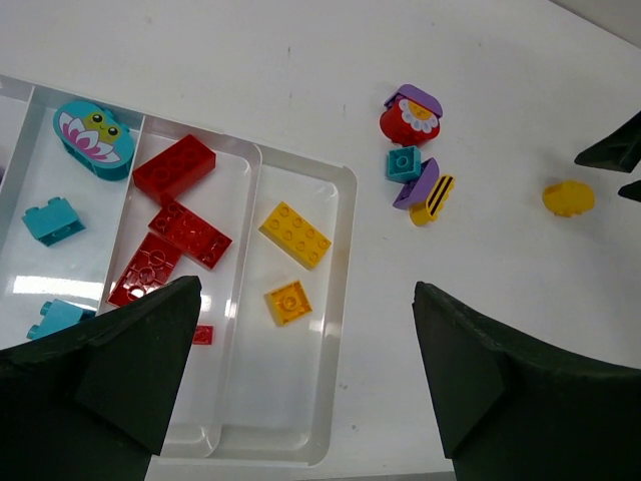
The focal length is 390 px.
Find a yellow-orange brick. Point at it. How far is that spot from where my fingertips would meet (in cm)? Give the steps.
Where the fingertips would meet: pixel (304, 288), depth ≈ 14.9 cm
Yellow-orange brick: pixel (285, 227), depth ≈ 37.0 cm
Ahead = object depth − fingertip depth = 37.0 − 14.9 = 22.1 cm
Right of the fingertips ≈ -2.6 cm
Down from the fingertips ≈ -3.2 cm
Distance = √(ahead² + right² + down²) = √(22.1² + (-2.6)² + (-3.2)²) = 22.5 cm
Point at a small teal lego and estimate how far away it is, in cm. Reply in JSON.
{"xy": [52, 222], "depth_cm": 28.5}
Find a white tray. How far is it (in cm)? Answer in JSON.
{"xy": [254, 401], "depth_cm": 34.9}
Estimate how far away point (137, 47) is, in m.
0.370
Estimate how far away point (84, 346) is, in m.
0.081
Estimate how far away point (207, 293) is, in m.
0.349
